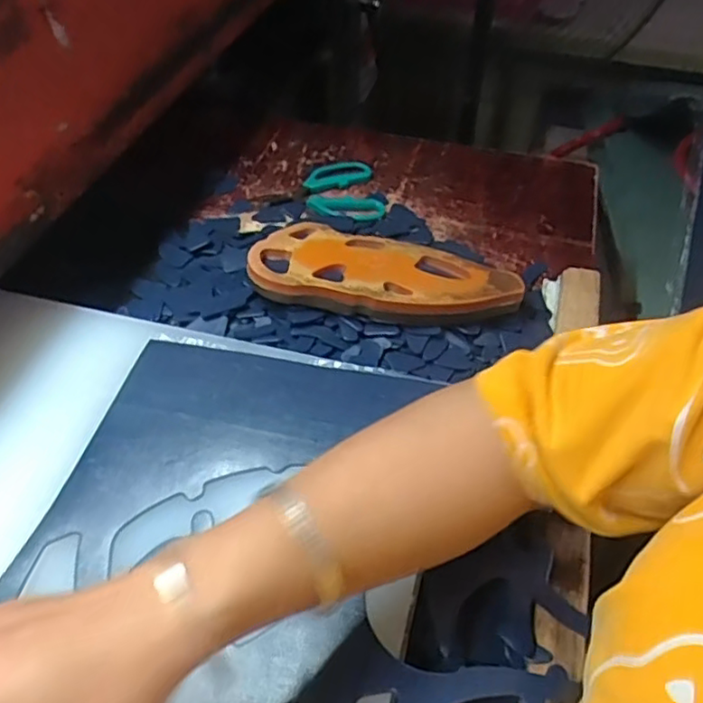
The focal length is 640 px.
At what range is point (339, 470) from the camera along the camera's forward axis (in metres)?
0.284

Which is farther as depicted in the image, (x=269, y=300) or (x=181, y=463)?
(x=269, y=300)

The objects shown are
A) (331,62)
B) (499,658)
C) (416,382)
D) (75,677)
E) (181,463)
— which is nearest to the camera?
(75,677)

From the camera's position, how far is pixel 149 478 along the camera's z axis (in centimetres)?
41.8

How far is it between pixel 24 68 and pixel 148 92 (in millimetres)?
177

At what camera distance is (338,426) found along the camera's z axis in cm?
44.7

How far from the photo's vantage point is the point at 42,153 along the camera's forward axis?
20.04 inches

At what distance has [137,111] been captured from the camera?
62.2cm

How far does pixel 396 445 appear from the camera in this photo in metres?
0.295

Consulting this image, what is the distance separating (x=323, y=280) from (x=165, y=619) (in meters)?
0.347

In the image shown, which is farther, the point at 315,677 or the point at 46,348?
the point at 46,348

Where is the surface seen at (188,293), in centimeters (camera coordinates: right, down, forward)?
(-15.0, -5.4, 58.8)

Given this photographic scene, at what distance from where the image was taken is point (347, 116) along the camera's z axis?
1.242 meters

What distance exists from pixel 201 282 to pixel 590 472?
42.5 cm

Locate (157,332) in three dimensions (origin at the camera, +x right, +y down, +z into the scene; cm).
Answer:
(-15.6, -1.6, 51.5)

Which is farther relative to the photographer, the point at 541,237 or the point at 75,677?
the point at 541,237

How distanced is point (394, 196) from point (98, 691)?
0.620 metres

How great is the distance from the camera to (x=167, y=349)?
50.6cm

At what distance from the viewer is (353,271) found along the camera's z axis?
1.823 feet

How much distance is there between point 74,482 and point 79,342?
14.6cm

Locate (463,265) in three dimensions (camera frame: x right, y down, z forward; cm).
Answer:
(10.4, -8.0, 58.8)

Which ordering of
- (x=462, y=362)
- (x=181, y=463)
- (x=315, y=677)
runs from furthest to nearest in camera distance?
1. (x=462, y=362)
2. (x=181, y=463)
3. (x=315, y=677)

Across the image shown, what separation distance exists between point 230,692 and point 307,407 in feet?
0.621
